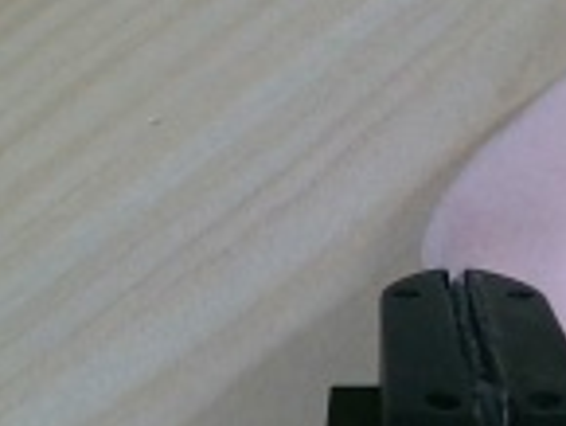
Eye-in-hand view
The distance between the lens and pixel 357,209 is 0.134 metres.
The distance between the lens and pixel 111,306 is 0.133 metres.
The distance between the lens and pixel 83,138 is 0.145 metres.
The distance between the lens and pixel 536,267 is 0.113 metres.
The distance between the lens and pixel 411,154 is 0.136 metres.
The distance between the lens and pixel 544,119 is 0.120 metres.
